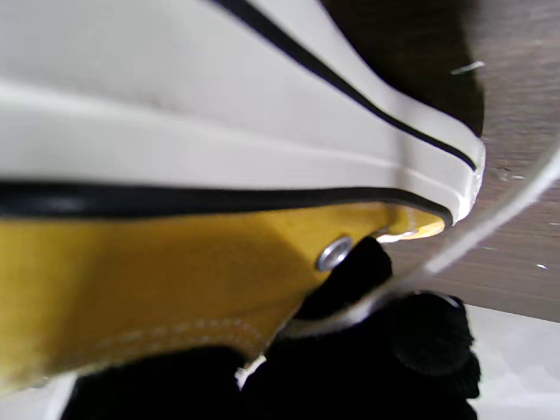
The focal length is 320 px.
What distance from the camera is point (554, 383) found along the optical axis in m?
0.355

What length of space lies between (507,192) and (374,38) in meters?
0.128

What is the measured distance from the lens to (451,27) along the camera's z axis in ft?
0.363

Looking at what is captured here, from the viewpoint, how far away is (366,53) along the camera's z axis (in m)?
0.132

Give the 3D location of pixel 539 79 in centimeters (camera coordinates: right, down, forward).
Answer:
(9.3, -4.7, 11.8)

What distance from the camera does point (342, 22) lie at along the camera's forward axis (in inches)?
4.80

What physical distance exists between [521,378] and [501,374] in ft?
0.062

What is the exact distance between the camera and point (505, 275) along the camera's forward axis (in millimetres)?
304

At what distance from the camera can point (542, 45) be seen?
10.7 cm

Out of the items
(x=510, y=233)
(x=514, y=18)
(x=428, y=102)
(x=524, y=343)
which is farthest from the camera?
(x=524, y=343)

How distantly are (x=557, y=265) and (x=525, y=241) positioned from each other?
4.6cm

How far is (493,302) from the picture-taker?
391 mm

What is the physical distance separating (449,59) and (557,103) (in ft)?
0.151

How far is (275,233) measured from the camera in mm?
81

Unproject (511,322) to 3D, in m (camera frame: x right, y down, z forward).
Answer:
(0.287, 0.140, 0.392)

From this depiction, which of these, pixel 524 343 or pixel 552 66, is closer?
pixel 552 66

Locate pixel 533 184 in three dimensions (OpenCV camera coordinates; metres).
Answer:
(0.136, -0.013, 0.174)

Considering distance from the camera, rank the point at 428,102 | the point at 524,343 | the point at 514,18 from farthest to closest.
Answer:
1. the point at 524,343
2. the point at 428,102
3. the point at 514,18

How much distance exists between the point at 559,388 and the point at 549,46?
16.52 inches

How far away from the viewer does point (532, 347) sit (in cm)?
37.4

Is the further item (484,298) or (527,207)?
(484,298)
